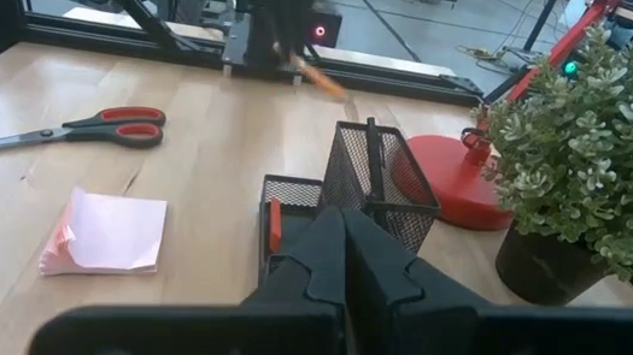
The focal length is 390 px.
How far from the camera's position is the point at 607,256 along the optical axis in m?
0.216

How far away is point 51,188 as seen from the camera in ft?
1.065

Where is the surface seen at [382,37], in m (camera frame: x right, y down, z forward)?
(0.590, -1.251, 3.446)

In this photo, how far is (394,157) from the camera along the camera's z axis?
31.8 cm

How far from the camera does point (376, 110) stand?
589 millimetres

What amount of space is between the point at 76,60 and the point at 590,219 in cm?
60.0

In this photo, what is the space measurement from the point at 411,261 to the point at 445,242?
32.7 centimetres

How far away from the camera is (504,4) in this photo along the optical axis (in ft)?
14.310

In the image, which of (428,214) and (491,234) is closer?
(428,214)

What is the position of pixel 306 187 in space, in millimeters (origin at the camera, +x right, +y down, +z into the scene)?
(-9, 8, 350)

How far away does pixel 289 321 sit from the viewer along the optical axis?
3.4 centimetres

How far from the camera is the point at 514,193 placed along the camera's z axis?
25.9cm

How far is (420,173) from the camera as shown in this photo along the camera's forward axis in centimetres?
27.5

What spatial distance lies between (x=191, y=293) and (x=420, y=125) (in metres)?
0.417

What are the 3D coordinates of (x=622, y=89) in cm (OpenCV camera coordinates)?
(18.7, -5.4, 23.8)

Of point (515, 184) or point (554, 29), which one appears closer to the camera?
point (515, 184)

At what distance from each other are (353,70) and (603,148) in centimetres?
48.4

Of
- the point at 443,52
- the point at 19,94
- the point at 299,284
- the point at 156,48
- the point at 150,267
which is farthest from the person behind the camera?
the point at 443,52

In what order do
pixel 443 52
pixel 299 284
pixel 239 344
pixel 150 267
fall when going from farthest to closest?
pixel 443 52
pixel 150 267
pixel 299 284
pixel 239 344

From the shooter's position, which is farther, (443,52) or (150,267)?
(443,52)

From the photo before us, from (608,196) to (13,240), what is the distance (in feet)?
1.307

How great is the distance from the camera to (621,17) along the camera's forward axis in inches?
121.60

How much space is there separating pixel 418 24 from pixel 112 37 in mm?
3867
